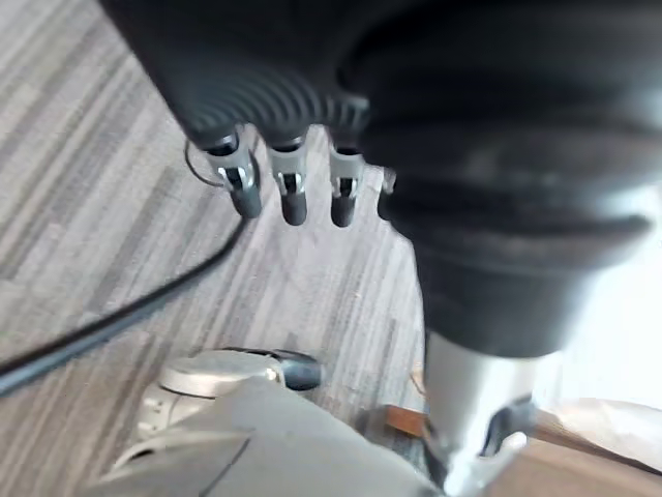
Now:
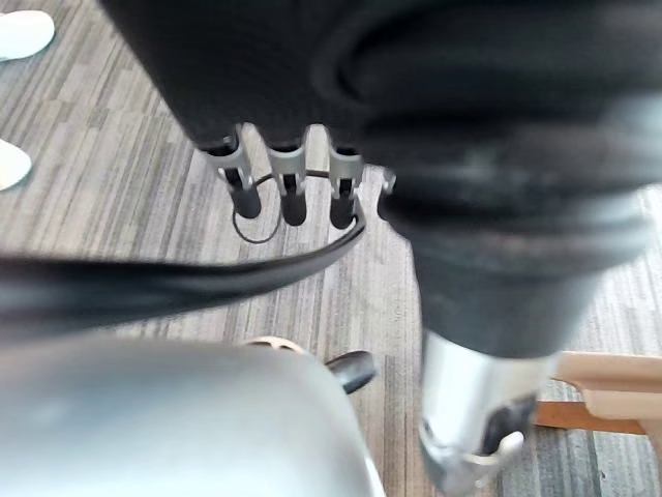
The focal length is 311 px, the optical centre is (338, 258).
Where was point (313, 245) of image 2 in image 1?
hidden
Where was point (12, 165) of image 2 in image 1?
out of view
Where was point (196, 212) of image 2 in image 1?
[122, 109]
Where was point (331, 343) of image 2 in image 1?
[236, 306]
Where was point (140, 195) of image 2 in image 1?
[55, 59]
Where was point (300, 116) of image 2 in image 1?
on the gripper
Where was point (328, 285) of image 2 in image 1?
[253, 246]
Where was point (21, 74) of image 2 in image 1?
out of view
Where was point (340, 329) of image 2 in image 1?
[251, 296]
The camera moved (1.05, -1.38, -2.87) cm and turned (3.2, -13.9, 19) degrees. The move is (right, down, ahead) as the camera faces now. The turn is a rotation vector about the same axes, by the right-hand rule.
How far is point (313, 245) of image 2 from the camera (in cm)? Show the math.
Same point in image 1: hidden, so can't triangulate
Depth by eye ≈ 63.2 cm
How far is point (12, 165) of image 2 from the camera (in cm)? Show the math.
Same point in image 1: out of view, so can't triangulate
Depth by eye ≈ 58.3 cm
